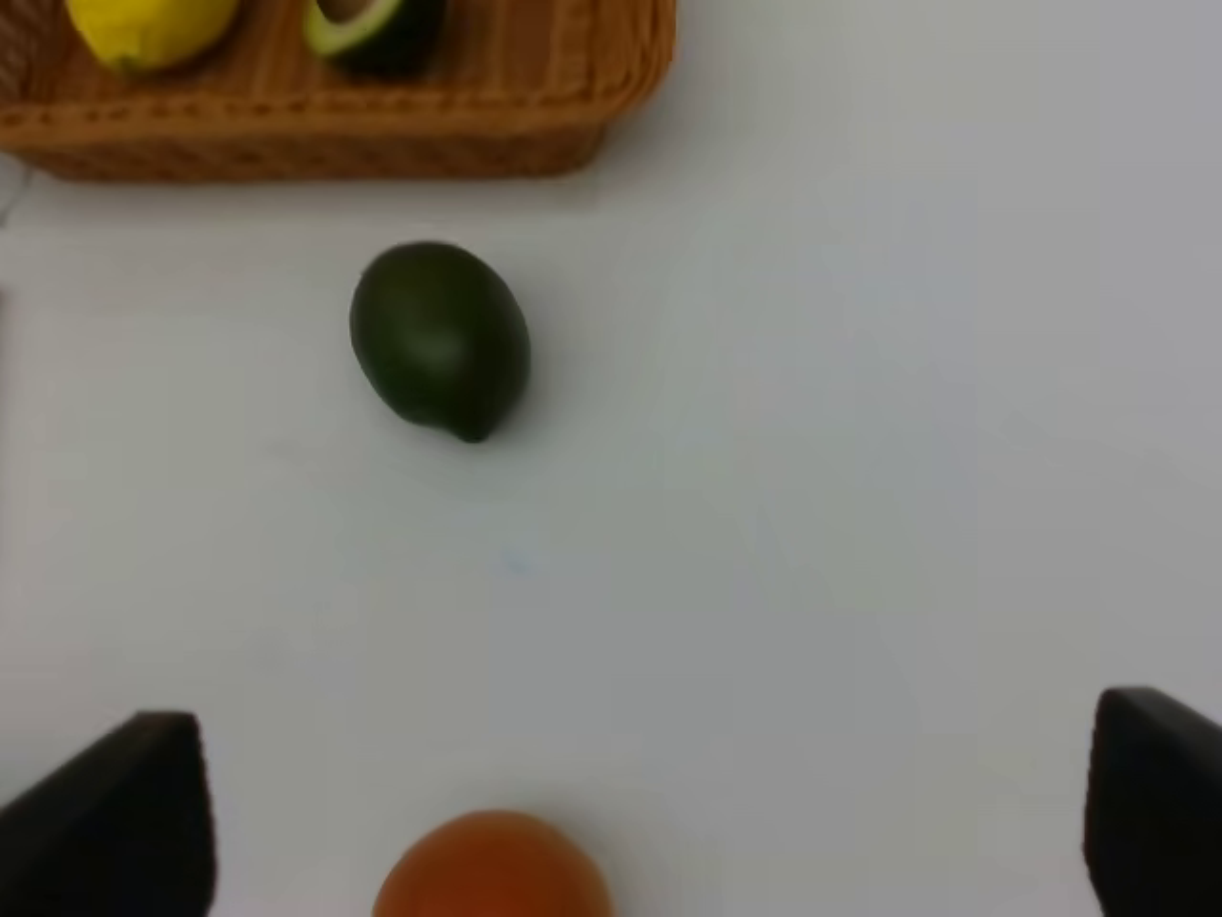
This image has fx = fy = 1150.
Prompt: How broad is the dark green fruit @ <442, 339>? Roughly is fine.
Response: approx. 7 cm

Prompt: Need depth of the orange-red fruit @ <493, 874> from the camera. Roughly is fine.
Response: approx. 31 cm

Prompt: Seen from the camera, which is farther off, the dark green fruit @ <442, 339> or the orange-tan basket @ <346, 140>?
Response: the orange-tan basket

